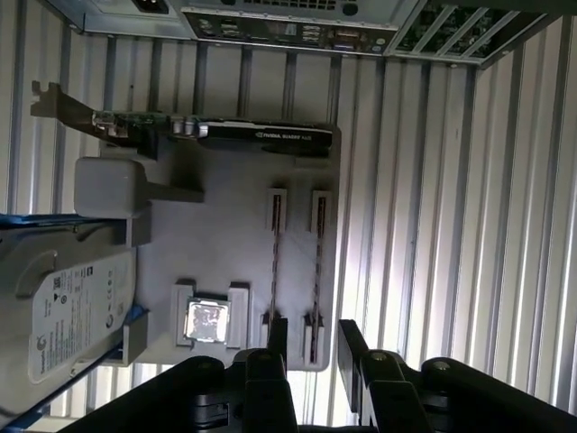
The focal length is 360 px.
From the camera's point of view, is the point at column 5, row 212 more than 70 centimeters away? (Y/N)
N.
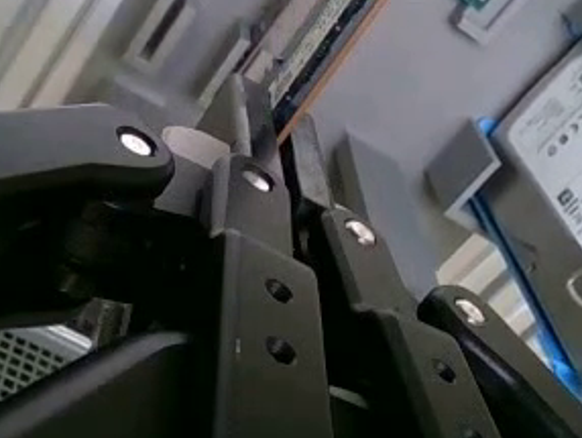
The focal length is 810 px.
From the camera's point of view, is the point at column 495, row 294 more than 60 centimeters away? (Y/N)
N.
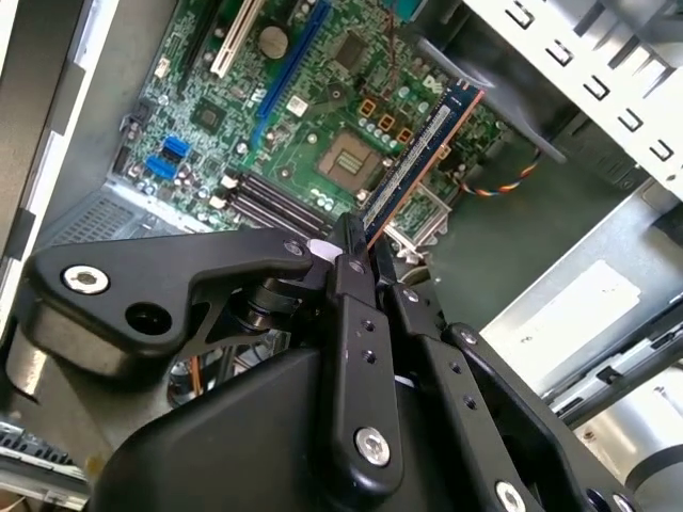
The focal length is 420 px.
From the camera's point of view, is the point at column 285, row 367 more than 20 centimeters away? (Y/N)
N.
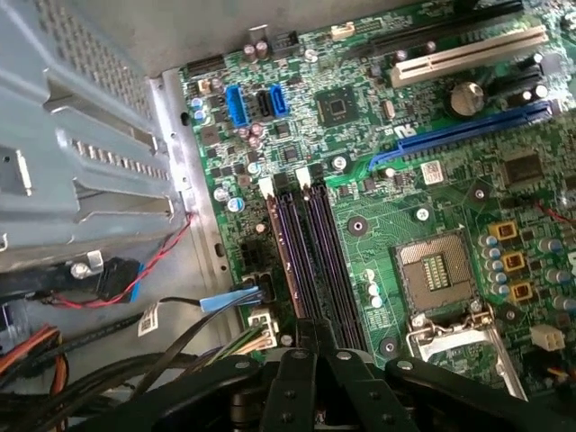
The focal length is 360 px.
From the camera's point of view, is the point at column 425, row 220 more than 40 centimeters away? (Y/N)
N.
